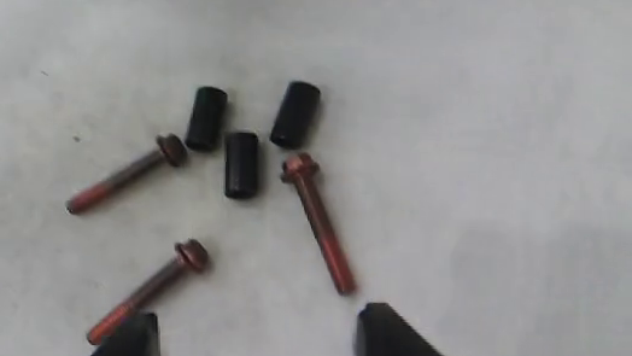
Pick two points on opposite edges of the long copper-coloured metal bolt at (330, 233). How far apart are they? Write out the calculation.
Physical size ≈ 6.8 cm
Endpoints: (292, 157), (355, 283)
Size in pixels = √((355 − 292)² + (283 − 157)²) = 141 px
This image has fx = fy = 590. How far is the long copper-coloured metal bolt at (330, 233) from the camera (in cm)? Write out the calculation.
Depth = focal length × physical size / size in pixels = 590 × 6.8 / 141 = 28.5 cm
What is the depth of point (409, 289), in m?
0.27
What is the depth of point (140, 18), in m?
0.37
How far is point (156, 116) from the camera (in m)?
0.34
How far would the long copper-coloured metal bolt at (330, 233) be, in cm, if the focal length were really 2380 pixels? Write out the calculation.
Depth = focal length × physical size / size in pixels = 2380 × 6.8 / 141 = 114.8 cm
